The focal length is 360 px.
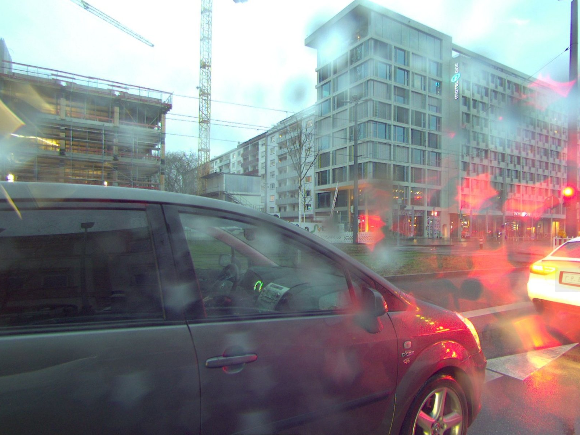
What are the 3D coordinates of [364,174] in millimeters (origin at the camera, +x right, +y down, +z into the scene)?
(11457, -6476, 56417)

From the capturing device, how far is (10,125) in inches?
1505

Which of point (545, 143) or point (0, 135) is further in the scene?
point (545, 143)

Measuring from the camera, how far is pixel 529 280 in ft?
19.2

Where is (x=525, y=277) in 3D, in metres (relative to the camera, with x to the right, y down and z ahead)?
(3.86, 0.96, 6.07)

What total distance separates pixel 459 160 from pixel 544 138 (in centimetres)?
3188

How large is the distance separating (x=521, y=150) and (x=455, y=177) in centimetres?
2341

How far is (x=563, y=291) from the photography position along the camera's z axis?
546cm

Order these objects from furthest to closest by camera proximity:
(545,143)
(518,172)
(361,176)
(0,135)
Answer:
(545,143) → (518,172) → (361,176) → (0,135)

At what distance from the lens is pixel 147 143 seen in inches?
1889

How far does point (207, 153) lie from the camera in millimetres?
65582

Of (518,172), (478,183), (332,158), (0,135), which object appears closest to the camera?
(0,135)

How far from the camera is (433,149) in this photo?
6475 cm

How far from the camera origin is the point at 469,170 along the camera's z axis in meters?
66.8

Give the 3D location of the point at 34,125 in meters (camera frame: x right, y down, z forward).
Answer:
(-26.05, -8.96, 35.18)

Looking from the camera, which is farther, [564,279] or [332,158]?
[332,158]

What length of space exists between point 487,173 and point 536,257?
72.9m

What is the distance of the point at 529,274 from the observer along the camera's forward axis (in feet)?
19.4

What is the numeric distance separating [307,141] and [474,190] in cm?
6465

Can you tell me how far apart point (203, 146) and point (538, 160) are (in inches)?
2819

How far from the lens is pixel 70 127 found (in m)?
40.0

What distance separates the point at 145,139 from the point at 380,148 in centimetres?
3517

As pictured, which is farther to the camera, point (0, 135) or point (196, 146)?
point (196, 146)
